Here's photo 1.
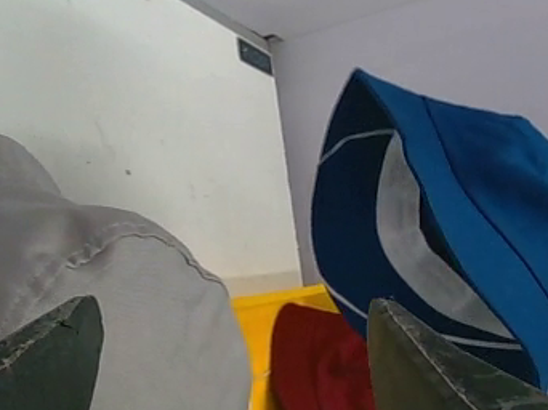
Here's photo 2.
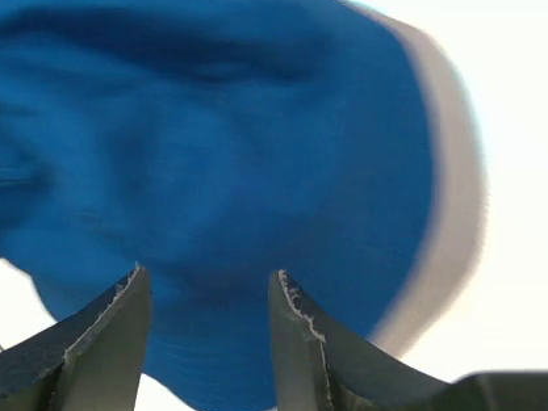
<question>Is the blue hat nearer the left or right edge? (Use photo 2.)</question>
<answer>left</answer>
